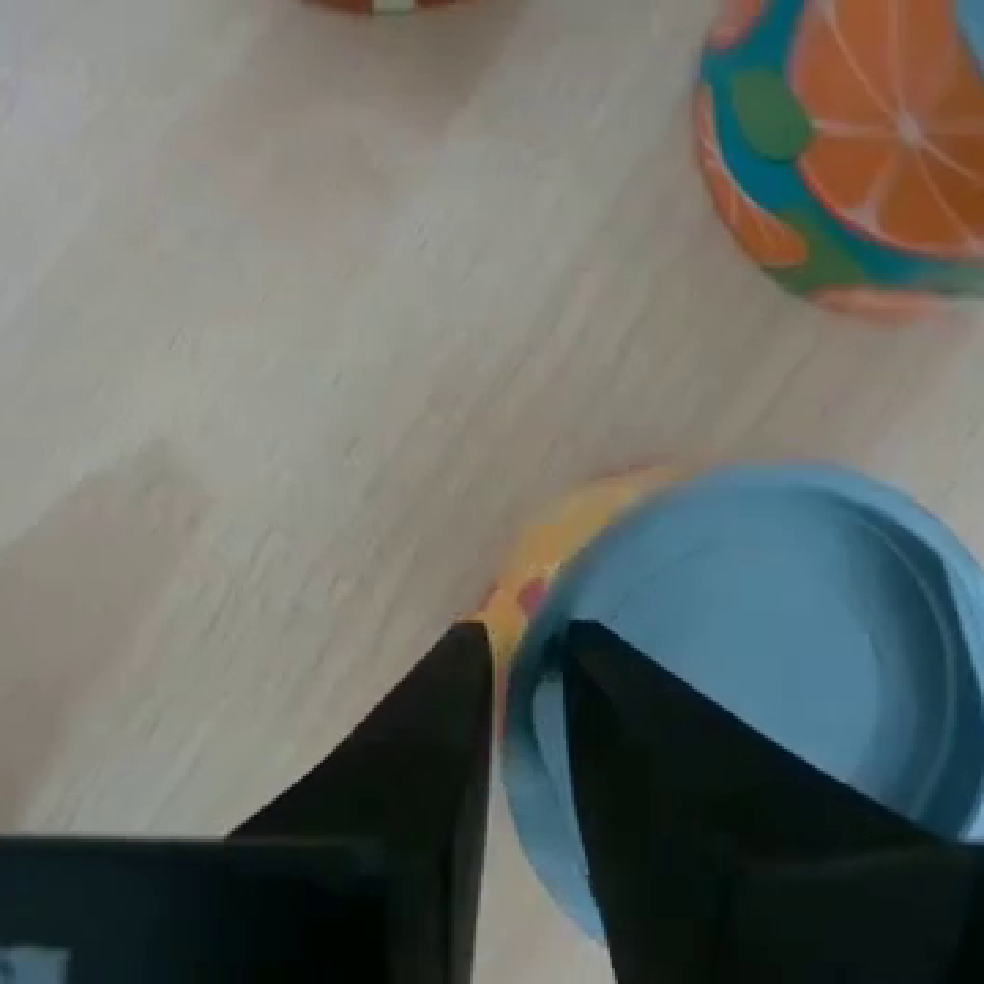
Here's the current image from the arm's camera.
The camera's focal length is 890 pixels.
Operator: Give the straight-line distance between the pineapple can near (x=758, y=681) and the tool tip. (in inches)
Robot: 1.3 inches.
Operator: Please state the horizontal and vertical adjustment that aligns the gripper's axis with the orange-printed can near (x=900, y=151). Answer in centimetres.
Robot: Right by 4.0 centimetres; up by 5.9 centimetres.
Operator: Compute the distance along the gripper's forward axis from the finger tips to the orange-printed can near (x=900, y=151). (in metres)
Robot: 0.006 metres.
